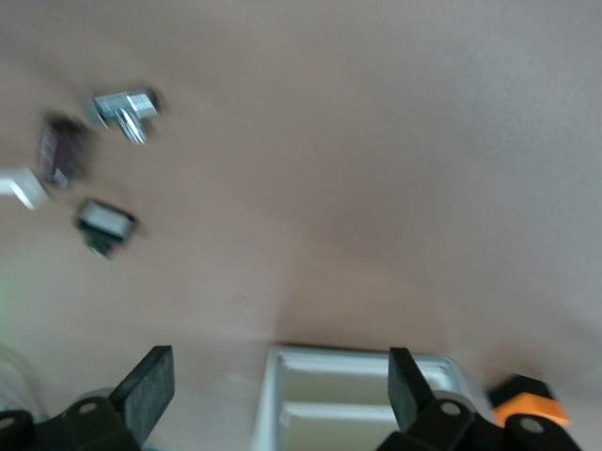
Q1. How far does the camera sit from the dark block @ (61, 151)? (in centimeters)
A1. 31.8 cm.

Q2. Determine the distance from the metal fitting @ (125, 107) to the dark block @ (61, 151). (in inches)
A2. 2.9 in.

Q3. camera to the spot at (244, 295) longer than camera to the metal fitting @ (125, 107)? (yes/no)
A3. Yes.

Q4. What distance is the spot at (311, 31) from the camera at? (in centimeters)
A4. 28.1 cm.

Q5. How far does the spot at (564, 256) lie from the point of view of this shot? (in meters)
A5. 0.435 m.

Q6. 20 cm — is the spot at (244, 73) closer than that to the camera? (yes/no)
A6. No.

